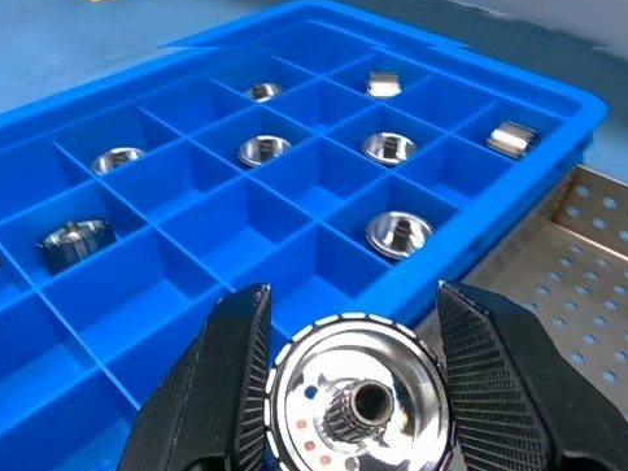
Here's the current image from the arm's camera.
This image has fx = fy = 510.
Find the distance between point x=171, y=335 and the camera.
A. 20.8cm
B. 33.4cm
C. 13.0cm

A. 20.8cm

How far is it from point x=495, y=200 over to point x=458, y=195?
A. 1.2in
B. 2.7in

B. 2.7in

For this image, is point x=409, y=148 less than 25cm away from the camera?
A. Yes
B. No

B. No

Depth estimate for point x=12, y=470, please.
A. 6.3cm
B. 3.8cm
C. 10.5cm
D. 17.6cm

D. 17.6cm

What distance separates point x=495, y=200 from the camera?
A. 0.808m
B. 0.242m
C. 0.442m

B. 0.242m

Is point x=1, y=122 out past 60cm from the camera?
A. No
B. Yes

A. No

